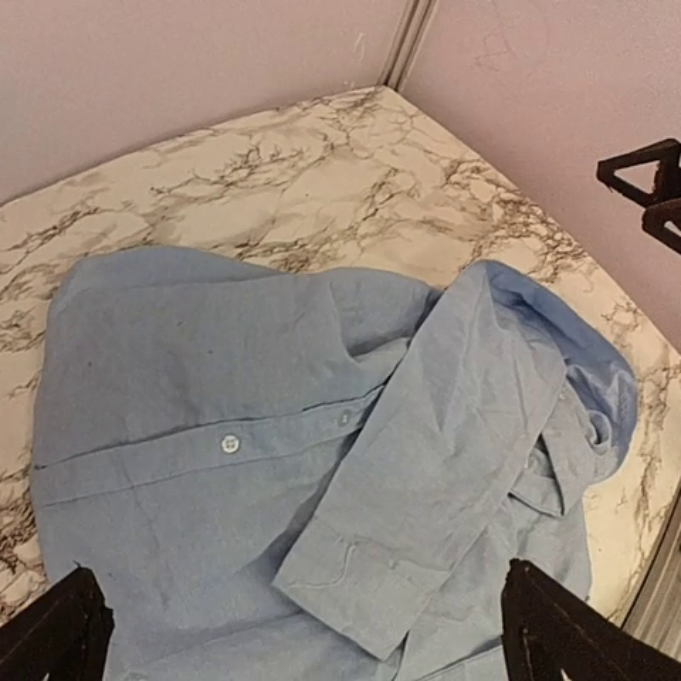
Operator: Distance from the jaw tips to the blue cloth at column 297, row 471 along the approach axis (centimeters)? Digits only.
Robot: 20.4
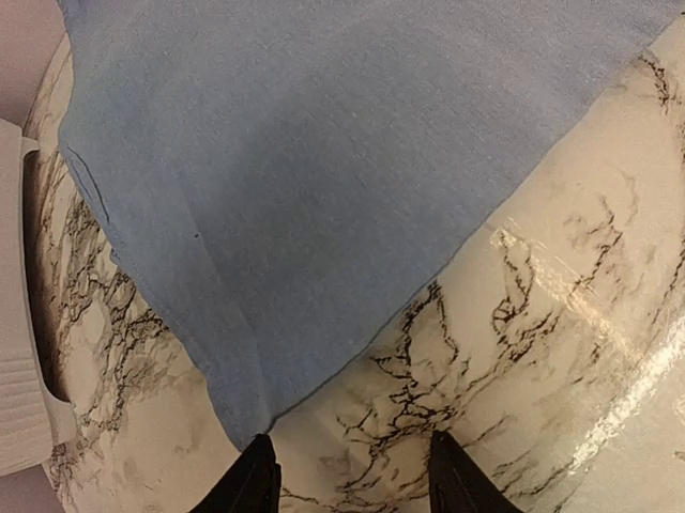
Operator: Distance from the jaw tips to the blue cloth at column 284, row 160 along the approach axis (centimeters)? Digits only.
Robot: 6.0
